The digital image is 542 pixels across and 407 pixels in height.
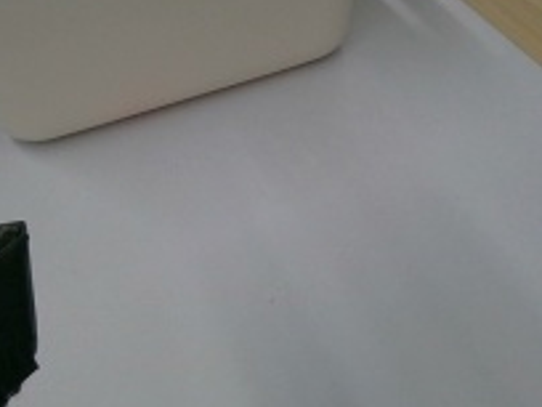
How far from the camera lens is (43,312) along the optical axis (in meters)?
0.282

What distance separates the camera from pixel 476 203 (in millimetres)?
323

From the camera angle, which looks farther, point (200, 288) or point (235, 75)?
point (235, 75)

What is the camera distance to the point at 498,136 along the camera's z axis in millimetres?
356

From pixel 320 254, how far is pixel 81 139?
16.7cm

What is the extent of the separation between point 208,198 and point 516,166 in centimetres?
18.1

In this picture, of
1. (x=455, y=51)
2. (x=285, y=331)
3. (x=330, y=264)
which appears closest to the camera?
(x=285, y=331)

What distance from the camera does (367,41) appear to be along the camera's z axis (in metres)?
0.415

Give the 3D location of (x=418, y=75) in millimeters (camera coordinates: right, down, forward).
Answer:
(99, -86, 391)

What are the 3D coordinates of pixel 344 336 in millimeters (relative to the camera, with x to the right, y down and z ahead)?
(34, 63, 275)

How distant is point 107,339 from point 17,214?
99mm

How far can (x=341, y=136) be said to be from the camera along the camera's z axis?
0.356 meters

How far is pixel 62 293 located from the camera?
0.289 m

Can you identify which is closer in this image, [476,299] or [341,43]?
[476,299]

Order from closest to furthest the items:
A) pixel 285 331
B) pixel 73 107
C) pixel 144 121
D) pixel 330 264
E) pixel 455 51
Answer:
pixel 285 331 → pixel 330 264 → pixel 73 107 → pixel 144 121 → pixel 455 51

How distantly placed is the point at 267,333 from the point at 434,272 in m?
0.091

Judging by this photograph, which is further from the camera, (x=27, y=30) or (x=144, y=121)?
(x=144, y=121)

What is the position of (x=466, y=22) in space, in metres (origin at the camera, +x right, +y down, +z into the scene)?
(0.145, -0.134, 0.429)

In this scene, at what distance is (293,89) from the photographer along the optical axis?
15.09 inches

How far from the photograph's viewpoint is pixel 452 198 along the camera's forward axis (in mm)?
326

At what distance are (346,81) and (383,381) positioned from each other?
0.206 meters

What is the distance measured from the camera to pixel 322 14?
1.185 feet

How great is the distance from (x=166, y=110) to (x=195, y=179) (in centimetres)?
6.3
